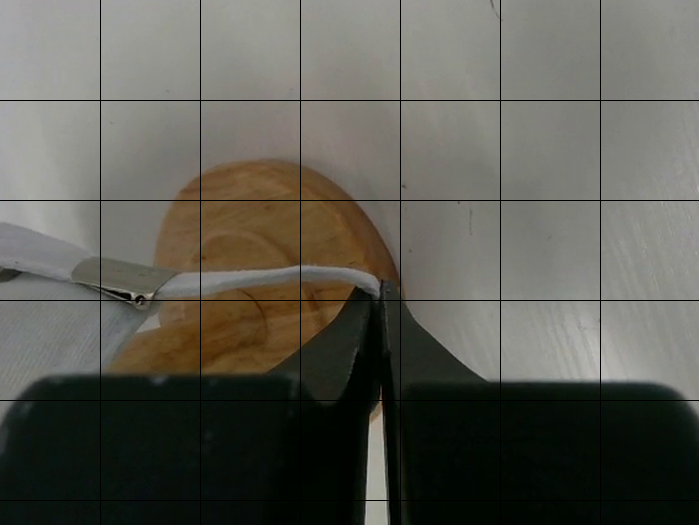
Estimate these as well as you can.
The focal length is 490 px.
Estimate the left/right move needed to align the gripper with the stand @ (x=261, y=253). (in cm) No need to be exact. It's 6 centimetres to the left.
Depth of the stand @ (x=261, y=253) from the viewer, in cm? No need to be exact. 22 centimetres from the camera.
